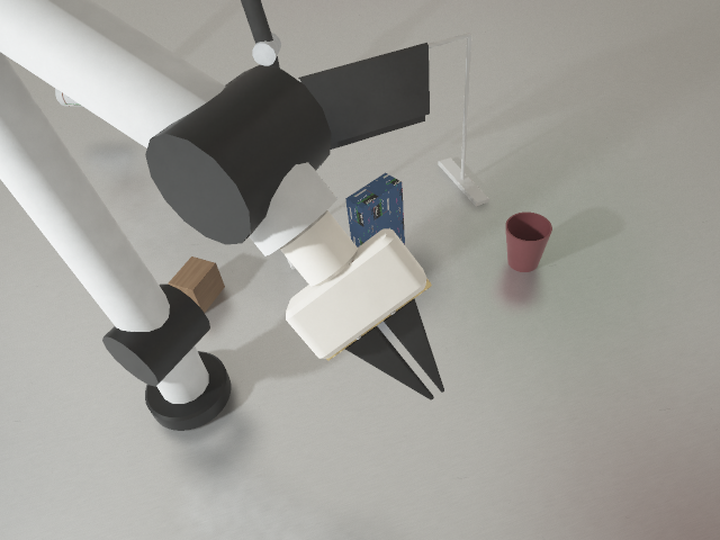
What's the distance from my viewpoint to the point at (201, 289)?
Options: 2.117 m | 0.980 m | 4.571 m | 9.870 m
0.980 m
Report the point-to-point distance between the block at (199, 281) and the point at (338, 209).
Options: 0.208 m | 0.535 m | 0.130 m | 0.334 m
0.334 m
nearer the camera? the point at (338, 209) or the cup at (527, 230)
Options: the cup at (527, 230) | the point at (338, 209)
the cup at (527, 230)
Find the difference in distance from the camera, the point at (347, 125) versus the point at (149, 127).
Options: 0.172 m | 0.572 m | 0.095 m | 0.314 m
0.572 m
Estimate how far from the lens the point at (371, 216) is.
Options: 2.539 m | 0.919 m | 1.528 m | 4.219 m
0.919 m
